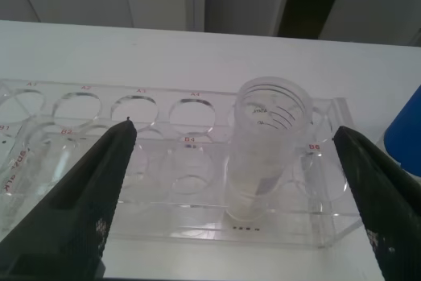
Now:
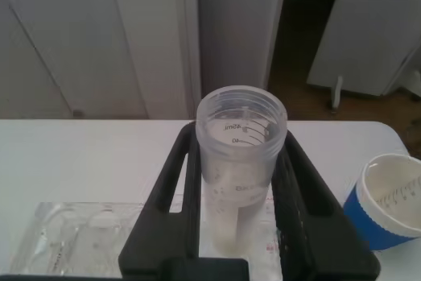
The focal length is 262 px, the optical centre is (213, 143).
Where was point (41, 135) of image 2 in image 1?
[6, 37]
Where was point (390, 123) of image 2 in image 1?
hidden
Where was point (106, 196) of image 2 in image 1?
[86, 106]
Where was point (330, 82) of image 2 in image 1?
hidden
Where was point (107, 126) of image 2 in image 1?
[91, 33]
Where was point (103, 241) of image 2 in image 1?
[77, 148]
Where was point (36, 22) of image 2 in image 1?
out of view
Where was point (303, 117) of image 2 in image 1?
hidden
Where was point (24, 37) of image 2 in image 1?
out of view
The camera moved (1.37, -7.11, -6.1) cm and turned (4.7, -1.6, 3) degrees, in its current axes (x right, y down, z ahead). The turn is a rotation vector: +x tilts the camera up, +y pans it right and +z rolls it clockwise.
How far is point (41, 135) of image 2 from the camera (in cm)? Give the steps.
Match in image 1: (6, 37)
Lens distortion: small
Without the rotation = (6, 37) rotated by (-4.7, 1.6, -3) degrees = (19, 73)
Shift in y = 73 − 135 = -62 px
Pixels from centre = 73 − 143 = -70 px
Depth = (focal length × move down − pixels from centre × move ahead) / shift = (262 × (-7.11) − (-70) × (-6.1)) / (-62) = (-1862.82 − 427) / (-62) = -2289.82 / (-62) = 36.9 cm
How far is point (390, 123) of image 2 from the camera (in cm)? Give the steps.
Match in image 1: hidden, so can't triangulate
Estimated depth ≈ 131.9 cm
